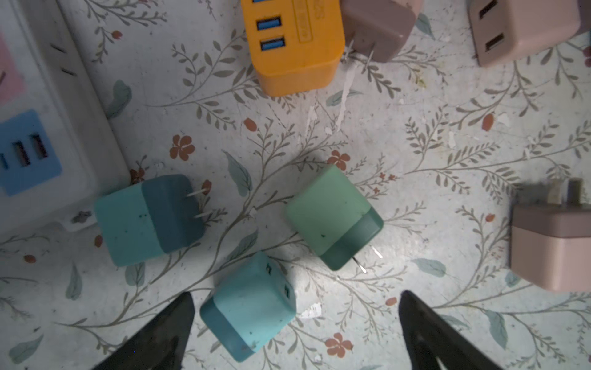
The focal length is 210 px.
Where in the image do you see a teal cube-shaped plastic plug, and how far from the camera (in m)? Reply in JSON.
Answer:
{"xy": [247, 307], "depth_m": 0.116}

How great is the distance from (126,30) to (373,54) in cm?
15.7

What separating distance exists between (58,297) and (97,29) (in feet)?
0.57

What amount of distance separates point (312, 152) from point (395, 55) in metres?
0.07

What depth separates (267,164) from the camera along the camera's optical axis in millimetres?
140

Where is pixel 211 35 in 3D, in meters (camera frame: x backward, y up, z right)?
(-0.133, 0.090, -0.054)

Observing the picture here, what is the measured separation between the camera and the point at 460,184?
142mm

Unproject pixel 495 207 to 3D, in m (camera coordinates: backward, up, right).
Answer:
(-0.143, -0.015, 0.139)

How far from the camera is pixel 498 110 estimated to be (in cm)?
13.8

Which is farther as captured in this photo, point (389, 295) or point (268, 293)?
point (389, 295)

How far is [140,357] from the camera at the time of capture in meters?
0.06

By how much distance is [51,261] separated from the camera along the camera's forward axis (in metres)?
0.14

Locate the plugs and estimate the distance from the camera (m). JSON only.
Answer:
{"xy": [333, 214], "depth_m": 0.116}

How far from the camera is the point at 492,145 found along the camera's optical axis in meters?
0.14

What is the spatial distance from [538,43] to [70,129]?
25.4cm

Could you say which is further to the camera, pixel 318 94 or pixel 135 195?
pixel 318 94

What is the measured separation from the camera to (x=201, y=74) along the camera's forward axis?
135 millimetres

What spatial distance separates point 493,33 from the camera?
121mm
